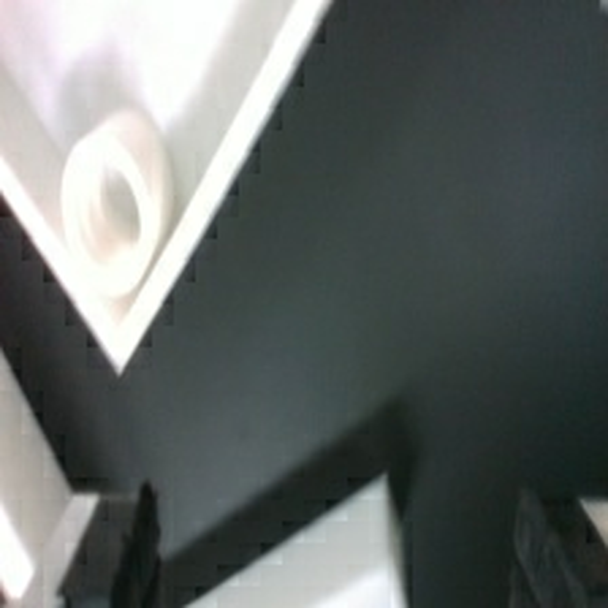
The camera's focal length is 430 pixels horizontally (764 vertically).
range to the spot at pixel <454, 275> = 18.3 cm.
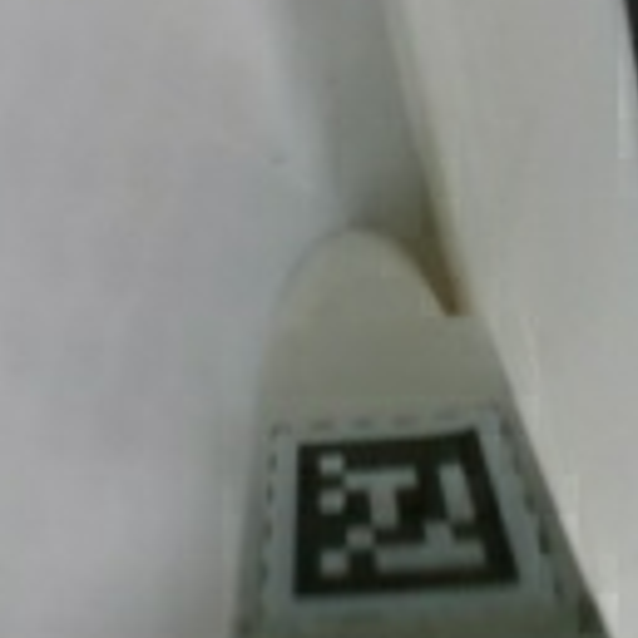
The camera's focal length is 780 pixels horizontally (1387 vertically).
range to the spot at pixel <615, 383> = 11.4 cm.
